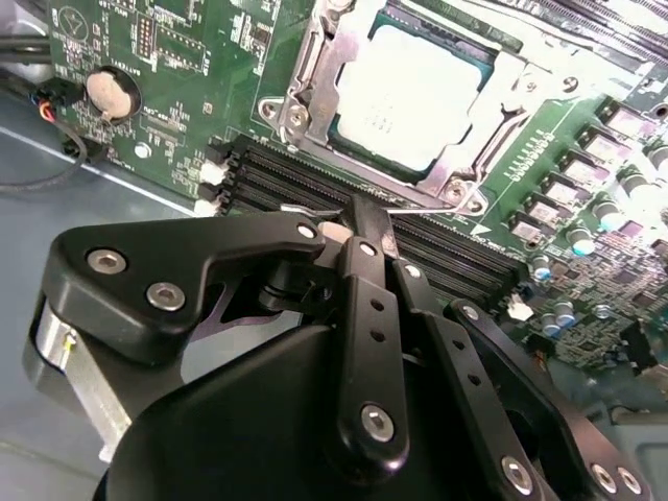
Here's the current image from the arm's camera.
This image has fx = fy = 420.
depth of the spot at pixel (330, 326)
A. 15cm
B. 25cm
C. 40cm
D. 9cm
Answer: D.
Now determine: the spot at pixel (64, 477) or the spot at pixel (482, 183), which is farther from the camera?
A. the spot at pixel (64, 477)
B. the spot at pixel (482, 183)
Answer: B.
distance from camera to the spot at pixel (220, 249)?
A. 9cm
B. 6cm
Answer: A.
